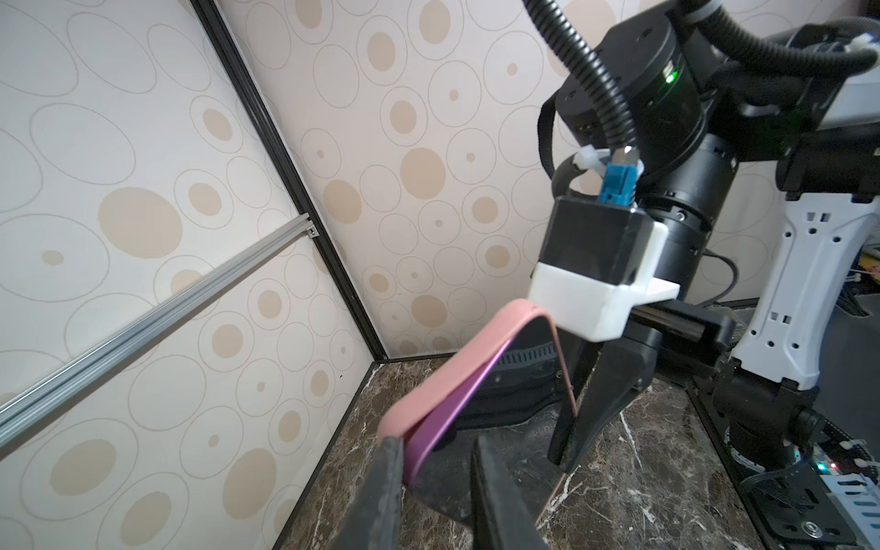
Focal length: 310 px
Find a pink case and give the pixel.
(453, 371)
